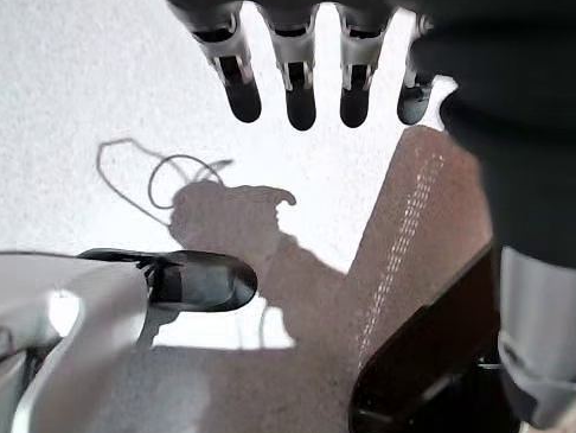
deeper of point x=511, y=247 and point x=356, y=186 ... point x=356, y=186
camera depth of point x=368, y=141 ... 536 mm
real distance point x=356, y=186 to point x=368, y=141 ... 70 mm
straight-line distance point x=23, y=32 to point x=511, y=247 ... 580 mm
depth at point x=138, y=221 ... 468 mm
distance camera to point x=345, y=426 ... 477 mm
point x=23, y=32 camera range ... 467 mm
